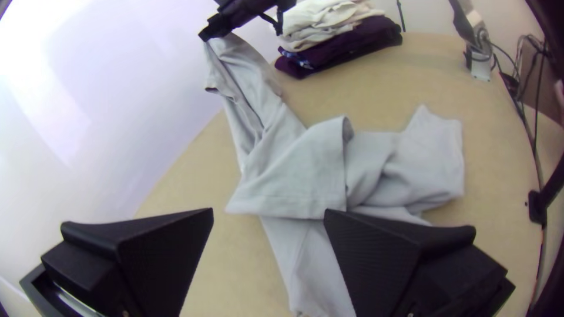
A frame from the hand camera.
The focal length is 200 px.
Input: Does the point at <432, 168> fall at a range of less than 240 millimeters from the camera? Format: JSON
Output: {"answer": true}
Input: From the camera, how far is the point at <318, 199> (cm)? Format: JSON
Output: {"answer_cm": 19}
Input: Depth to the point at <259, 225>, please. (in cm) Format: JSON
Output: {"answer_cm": 27}
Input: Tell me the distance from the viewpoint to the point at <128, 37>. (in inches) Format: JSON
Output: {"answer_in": 16}
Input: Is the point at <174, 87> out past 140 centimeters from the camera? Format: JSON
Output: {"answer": false}
